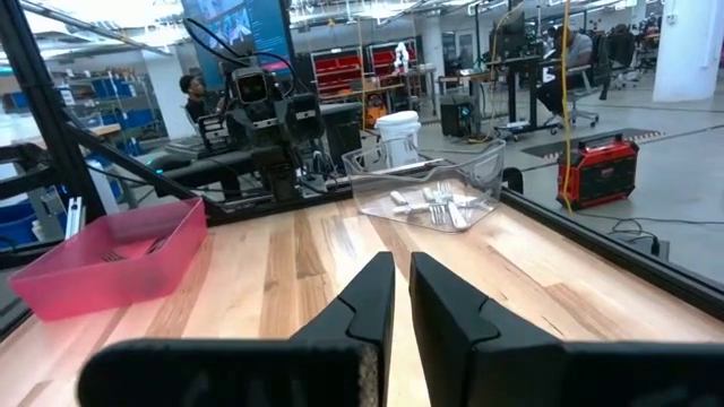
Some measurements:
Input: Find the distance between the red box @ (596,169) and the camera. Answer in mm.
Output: That's 2332 millimeters.
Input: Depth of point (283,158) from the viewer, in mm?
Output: Somewhere near 725 millimeters.
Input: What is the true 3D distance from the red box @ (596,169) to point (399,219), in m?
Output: I get 2.229 meters.
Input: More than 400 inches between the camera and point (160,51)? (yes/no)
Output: no
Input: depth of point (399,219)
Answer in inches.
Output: Looks like 24.7 inches.
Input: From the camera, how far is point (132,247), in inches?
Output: 26.6 inches, roughly.
